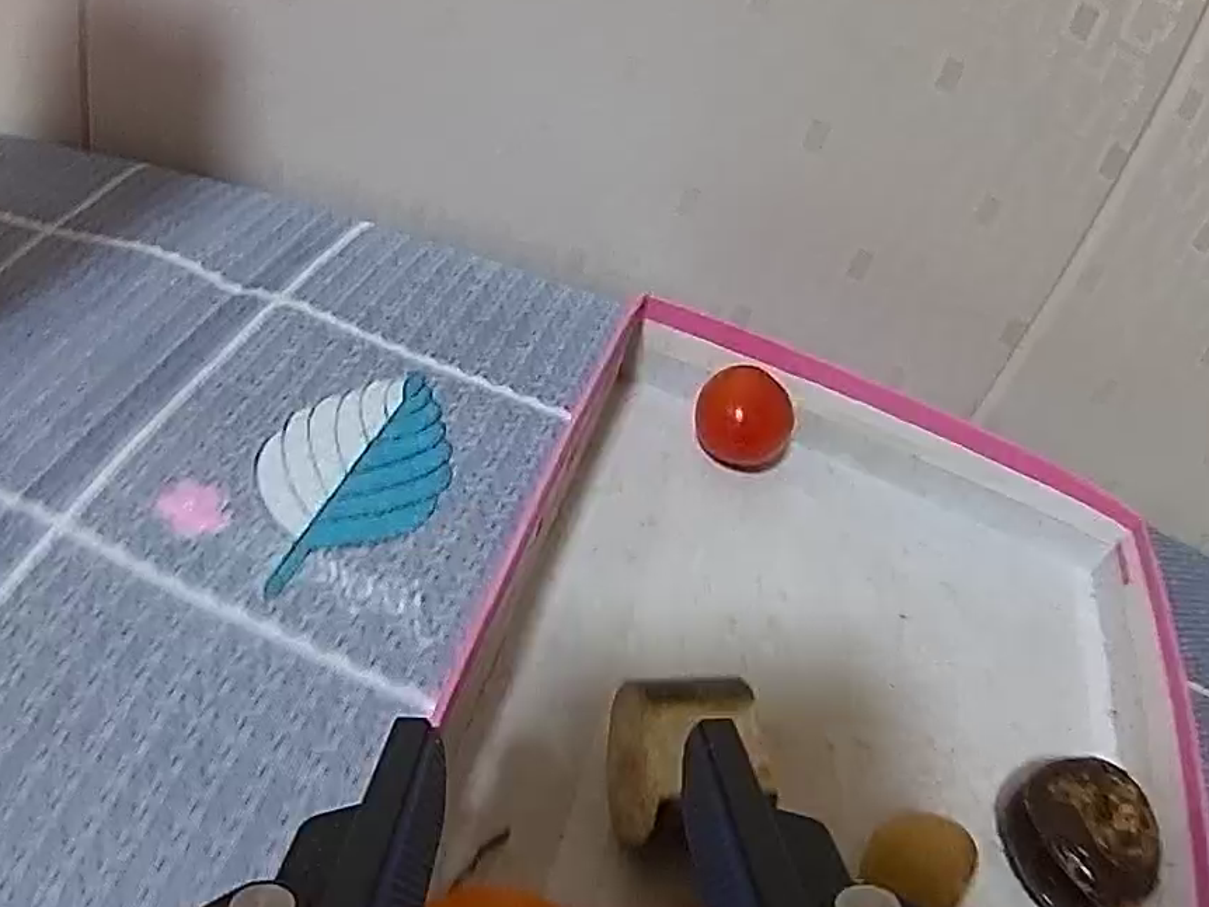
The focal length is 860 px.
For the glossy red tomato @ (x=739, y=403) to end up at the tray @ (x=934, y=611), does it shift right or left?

right

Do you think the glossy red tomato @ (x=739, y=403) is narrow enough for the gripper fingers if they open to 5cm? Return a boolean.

true

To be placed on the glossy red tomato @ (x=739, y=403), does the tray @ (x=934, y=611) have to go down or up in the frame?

up

